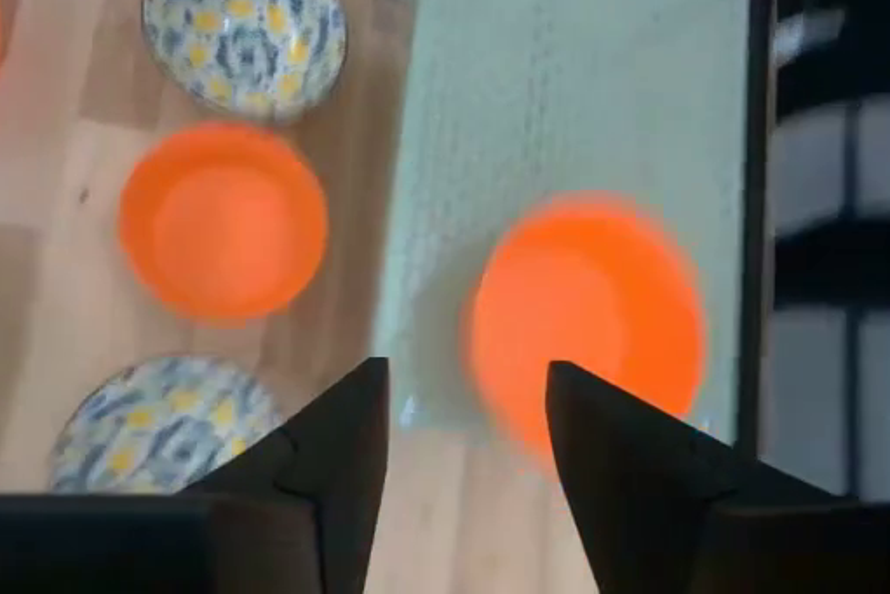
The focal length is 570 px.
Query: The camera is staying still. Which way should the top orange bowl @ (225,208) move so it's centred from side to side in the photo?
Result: right
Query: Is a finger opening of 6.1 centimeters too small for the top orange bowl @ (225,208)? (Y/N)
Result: Y
